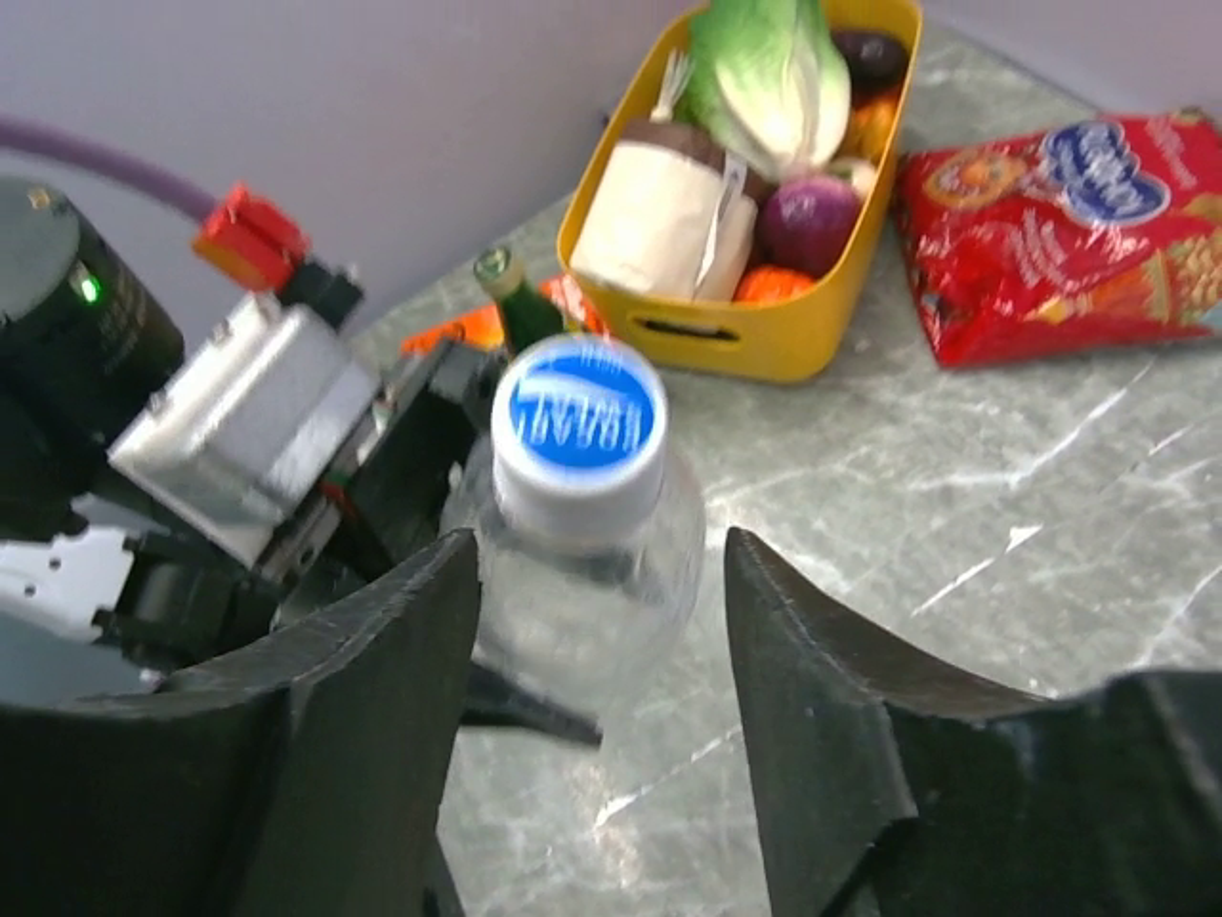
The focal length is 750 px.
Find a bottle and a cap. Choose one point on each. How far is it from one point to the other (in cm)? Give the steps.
Bottle: pixel (579, 497), depth: about 12.1 cm
Cap: pixel (579, 405), depth: about 12.4 cm
Offset across the image: about 1.5 cm
Depth offset = 12.4 - 12.1 = 0.3 cm
Total distance = sqrt(offset across the image^2 + depth offset^2) = sqrt(1.5^2 + 0.3^2) = 1.5 cm
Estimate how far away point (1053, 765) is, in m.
0.038
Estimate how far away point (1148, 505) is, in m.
0.453
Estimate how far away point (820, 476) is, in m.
0.524
